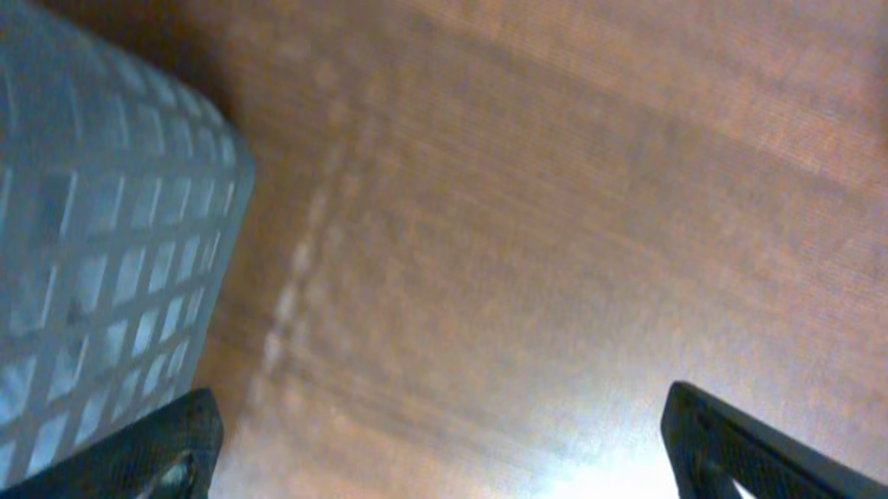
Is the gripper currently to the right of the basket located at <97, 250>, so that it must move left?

yep

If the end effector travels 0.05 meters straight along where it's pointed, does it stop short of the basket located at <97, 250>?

yep

